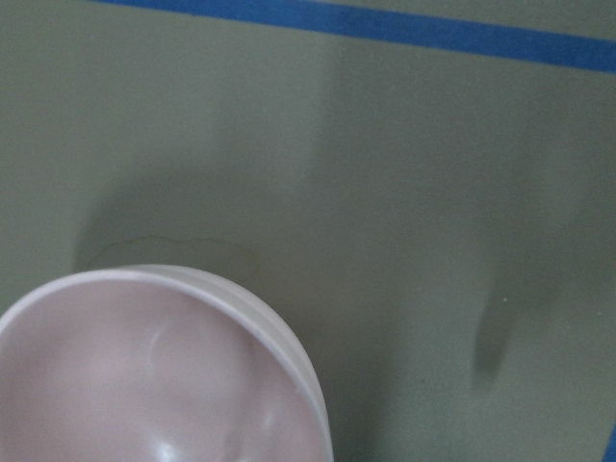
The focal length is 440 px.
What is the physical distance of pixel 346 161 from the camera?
0.568ft

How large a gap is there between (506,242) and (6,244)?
0.711 feet

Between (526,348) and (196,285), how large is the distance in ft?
0.43

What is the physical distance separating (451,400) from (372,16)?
155 mm

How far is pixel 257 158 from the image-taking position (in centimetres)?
17.8

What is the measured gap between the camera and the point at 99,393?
18.2 centimetres

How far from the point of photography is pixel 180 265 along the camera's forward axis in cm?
19.2

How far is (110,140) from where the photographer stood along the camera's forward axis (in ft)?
0.61

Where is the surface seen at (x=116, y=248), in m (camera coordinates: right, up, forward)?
(-0.084, -0.009, 0.195)

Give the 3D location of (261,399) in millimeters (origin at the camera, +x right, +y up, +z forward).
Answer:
(-19, -70, 183)

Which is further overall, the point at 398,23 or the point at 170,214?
the point at 170,214

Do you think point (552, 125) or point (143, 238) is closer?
point (552, 125)

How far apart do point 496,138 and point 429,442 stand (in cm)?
12.9

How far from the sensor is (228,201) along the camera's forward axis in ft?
0.60

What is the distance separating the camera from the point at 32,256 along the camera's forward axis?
202 mm

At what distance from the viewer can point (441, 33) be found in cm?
16.0

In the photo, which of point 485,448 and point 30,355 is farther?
point 485,448

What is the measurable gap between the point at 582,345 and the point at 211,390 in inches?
5.94

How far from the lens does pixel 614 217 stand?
16.3 cm

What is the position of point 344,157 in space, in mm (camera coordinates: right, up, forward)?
(14, 28, 173)

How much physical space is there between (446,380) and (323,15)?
152 mm
